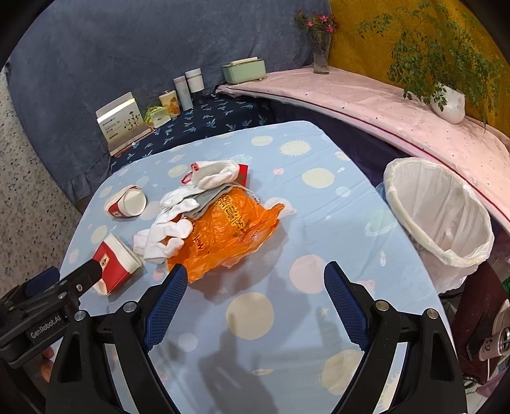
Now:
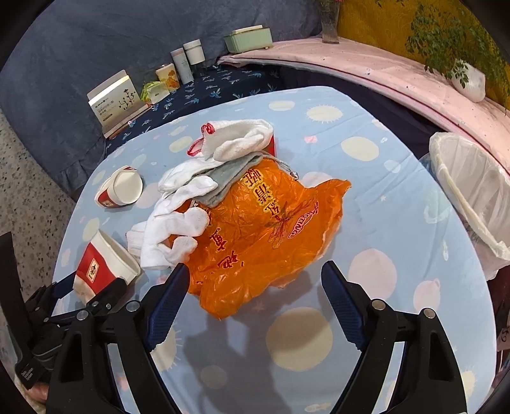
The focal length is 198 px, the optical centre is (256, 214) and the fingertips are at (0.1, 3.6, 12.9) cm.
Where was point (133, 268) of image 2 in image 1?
[136, 261]
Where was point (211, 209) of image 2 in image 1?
[195, 221]
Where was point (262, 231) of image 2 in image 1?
[230, 239]
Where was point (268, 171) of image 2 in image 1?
[236, 197]
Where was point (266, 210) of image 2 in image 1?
[233, 224]
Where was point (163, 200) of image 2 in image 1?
[163, 213]
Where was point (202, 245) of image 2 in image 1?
[187, 244]
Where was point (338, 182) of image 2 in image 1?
[281, 206]
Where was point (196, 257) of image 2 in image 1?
[183, 253]
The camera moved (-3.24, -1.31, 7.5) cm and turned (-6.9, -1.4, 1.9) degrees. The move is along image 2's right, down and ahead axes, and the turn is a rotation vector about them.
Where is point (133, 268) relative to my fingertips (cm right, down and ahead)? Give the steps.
In image 1: (136, 261)
Lens distortion: large, but it has little effect on this depth
Without the rotation = (136, 261) rotated by (6.9, 1.4, -1.9) degrees = (146, 240)
Shift in y = 240 - 268 = -28 px
Pixels from centre = 240 - 214 = 26 px
Depth = (focal length * move down - pixels from centre * move ahead) / shift = (198 * (-1.31) - 26 * 7.5) / (-28) = (-259.38 - 195) / (-28) = -454.38 / (-28) = 16.2 cm
Right of the camera ~ -12.1 cm
Down from the camera ~ 5.3 cm
From the fingertips = (right, down, depth) - fingertips = (-12.1, 5.3, 16.2) - (0.1, 3.6, 12.9) = (-12.2, 1.7, 3.3) cm
Would closing now pinch that exact spot? no
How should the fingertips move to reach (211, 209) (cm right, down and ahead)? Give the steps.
In image 1: (195, 221)
Lens distortion: too large to triangulate
Estimated depth ~ 15.9 cm
Right of the camera = (x - centre x) * depth / focal length = (211 - 256) * 15.9 / 198 = -3.6 cm
Down from the camera = (y - centre y) * depth / focal length = (209 - 214) * 15.9 / 198 = -0.4 cm
From the fingertips = (right, down, depth) - fingertips = (-3.6, -0.4, 15.9) - (0.1, 3.6, 12.9) = (-3.7, -4.0, 3.0) cm
Would closing now pinch that exact spot? no
